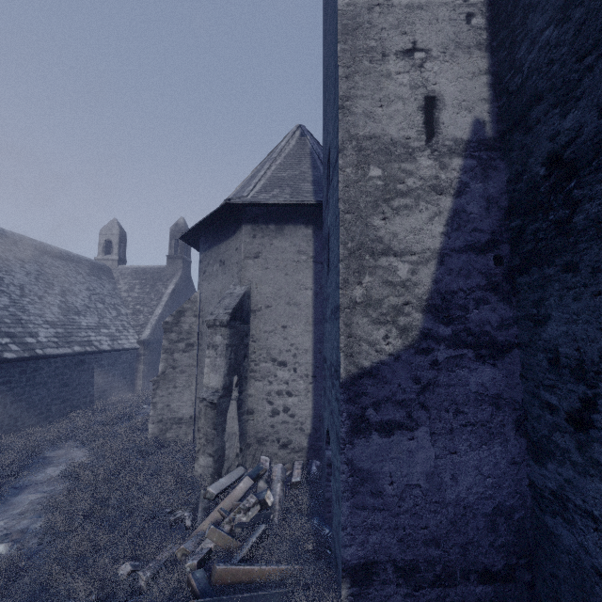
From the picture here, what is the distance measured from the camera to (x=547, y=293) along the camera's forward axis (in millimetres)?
3627

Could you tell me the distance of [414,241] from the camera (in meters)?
4.29

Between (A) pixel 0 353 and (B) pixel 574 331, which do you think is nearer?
(B) pixel 574 331

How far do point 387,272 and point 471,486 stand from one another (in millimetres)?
2986

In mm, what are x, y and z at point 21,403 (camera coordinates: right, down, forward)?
(-9493, 3494, 10211)

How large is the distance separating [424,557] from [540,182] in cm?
490

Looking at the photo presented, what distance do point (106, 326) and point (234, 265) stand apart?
11508 millimetres

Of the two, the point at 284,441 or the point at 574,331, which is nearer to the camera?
the point at 574,331

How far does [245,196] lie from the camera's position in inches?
339

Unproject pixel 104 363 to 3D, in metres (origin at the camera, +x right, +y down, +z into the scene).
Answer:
(-9.48, 3.02, 14.55)

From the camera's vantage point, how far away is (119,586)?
419cm

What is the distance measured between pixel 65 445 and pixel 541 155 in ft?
44.9

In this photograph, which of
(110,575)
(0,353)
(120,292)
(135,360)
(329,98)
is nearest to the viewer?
(110,575)

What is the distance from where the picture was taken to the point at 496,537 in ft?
12.5

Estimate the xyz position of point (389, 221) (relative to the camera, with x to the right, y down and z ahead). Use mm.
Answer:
(1278, -1143, 4328)

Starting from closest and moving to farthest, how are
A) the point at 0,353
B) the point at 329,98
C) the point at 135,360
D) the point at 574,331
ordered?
the point at 574,331 → the point at 329,98 → the point at 0,353 → the point at 135,360

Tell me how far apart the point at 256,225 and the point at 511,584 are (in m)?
8.45

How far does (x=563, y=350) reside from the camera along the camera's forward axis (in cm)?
340

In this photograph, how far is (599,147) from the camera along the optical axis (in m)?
3.00

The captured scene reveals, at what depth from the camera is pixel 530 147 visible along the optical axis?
3918 mm

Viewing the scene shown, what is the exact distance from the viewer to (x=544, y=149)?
12.1 ft

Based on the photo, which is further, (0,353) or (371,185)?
(0,353)

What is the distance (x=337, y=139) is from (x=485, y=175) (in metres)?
2.27
